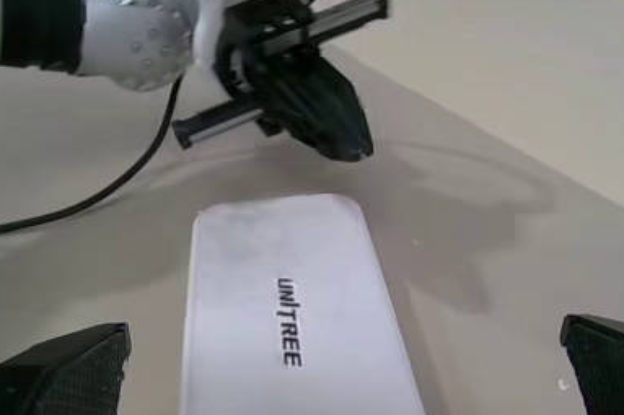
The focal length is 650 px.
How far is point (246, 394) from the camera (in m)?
0.23
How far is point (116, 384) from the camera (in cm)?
9.7
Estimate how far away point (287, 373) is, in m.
0.24
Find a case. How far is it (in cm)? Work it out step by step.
Location: (302, 389)
Opposite edges: (179, 403), (412, 376)
Apparent size = sqrt((412 - 179)^2 + (403 - 376)^2) = 235 px
True size: about 8.3 cm
Distance from the camera = focal length * true size / apparent size = 650 * 8.3 / 235 = 23.0 cm
